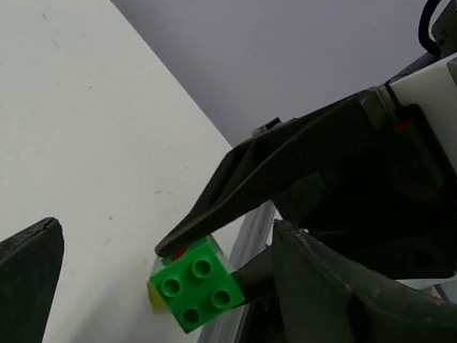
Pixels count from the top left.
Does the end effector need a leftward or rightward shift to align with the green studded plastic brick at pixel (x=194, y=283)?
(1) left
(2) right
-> (2)
